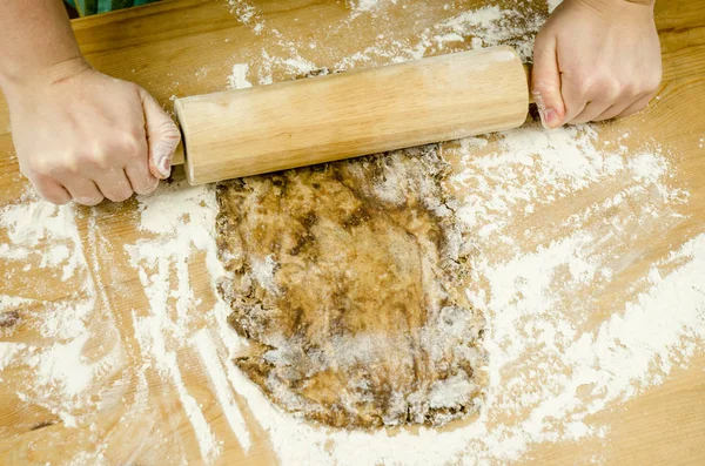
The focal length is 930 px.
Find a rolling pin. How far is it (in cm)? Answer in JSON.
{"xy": [349, 114], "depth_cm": 65.0}
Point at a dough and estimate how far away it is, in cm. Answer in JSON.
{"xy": [353, 291], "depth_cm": 65.5}
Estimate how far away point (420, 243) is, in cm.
67.1
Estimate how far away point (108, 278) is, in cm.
65.8
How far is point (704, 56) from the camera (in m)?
0.75
